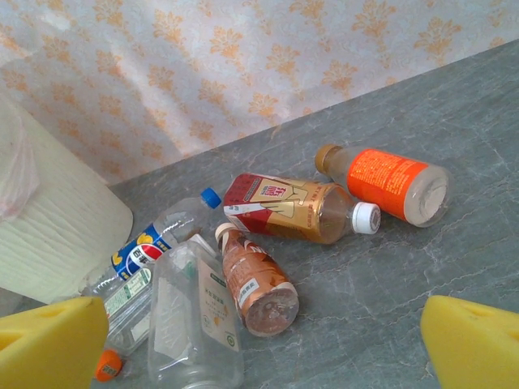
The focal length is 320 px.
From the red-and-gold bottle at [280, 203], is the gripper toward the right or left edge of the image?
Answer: Left.
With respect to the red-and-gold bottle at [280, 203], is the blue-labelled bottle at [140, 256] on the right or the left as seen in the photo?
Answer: Left.
